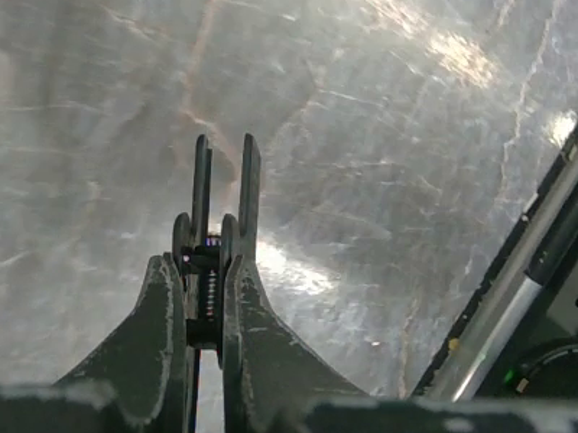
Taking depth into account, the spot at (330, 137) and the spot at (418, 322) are 4.1 inches apart.
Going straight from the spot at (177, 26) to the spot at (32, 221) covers 4.0 inches.
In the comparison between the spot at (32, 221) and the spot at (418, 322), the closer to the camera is the spot at (32, 221).
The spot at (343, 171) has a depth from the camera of 11.3 inches.
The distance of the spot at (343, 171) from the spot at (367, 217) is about 1.0 inches.
